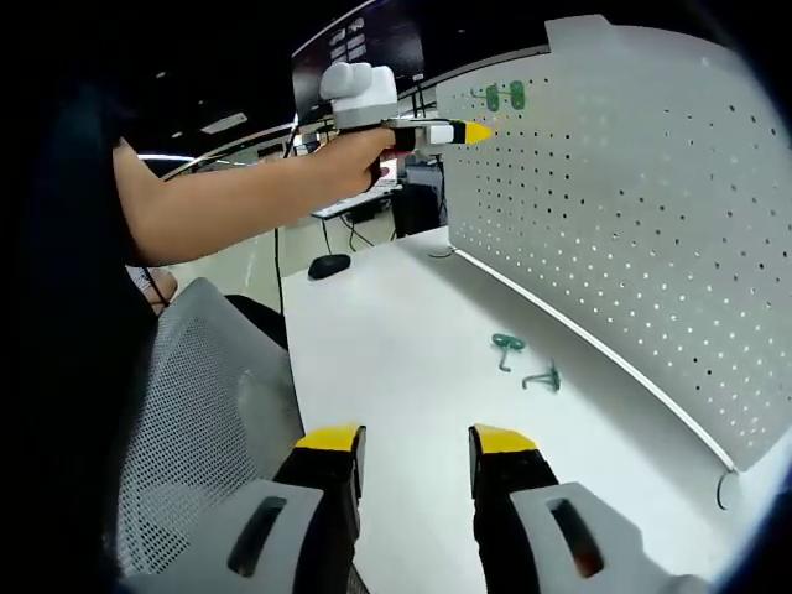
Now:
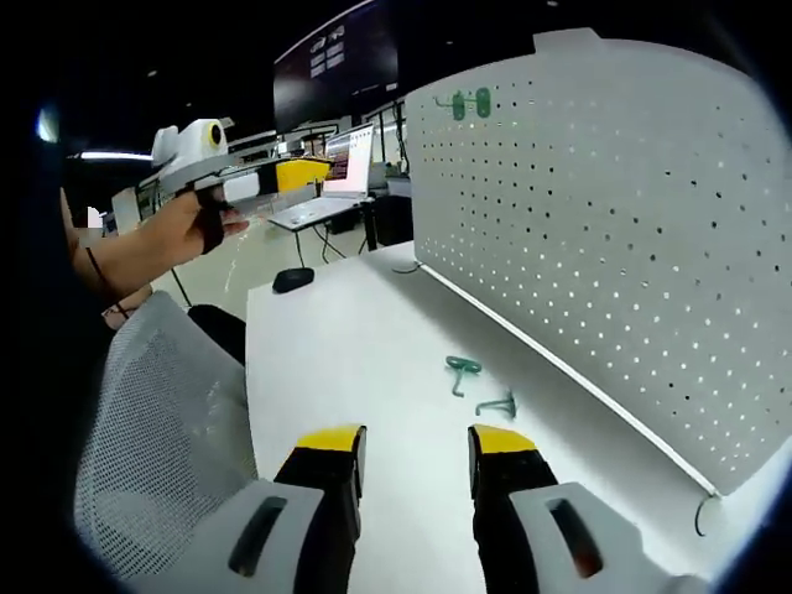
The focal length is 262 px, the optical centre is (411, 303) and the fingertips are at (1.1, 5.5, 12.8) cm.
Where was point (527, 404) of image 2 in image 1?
[568, 377]
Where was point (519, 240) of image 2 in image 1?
[555, 225]
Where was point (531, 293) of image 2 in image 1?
[567, 275]
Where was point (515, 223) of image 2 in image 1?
[551, 209]
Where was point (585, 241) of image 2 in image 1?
[617, 226]
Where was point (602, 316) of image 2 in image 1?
[633, 295]
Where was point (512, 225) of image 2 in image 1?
[549, 211]
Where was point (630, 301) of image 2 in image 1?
[658, 281]
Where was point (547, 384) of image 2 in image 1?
[585, 359]
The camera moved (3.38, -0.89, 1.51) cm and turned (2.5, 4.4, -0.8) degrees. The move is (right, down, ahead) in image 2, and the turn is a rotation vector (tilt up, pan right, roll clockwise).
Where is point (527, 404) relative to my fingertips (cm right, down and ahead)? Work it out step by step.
In image 1: (568, 377)
Lens distortion: too large to triangulate
Depth by eye ~ 25.7 cm
Right of the camera ~ 12.9 cm
Down from the camera ~ 11.3 cm
From the fingertips = (right, down, depth) - fingertips = (12.9, 11.3, 25.7) - (1.1, 5.5, 12.8) = (11.8, 5.8, 12.9) cm
Between the fingers? no
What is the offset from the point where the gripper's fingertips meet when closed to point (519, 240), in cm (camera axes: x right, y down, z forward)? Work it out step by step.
In image 1: (555, 225)
Lens distortion: too large to triangulate
Depth by eye ~ 30.3 cm
Right of the camera ~ 13.5 cm
Down from the camera ~ -7.9 cm
From the fingertips = (right, down, depth) - fingertips = (13.5, -7.9, 30.3) - (1.1, 5.5, 12.8) = (12.4, -13.4, 17.5) cm
Between the fingers? no
